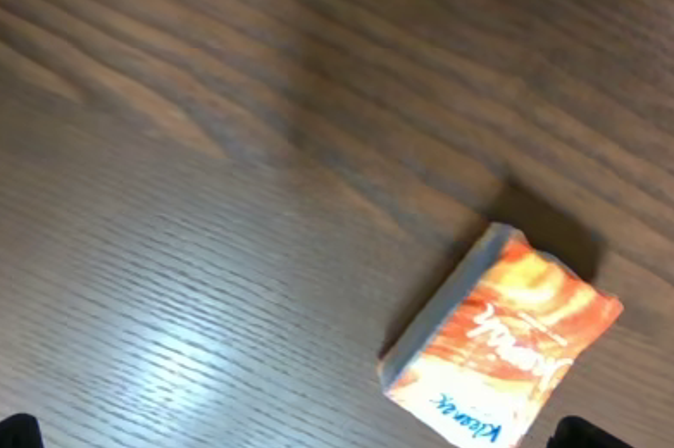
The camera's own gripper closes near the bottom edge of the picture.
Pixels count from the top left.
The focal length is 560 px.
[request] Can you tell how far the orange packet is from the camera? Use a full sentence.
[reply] The estimated depth of the orange packet from the camera is 187 mm.
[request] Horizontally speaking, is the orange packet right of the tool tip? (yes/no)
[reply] Yes.
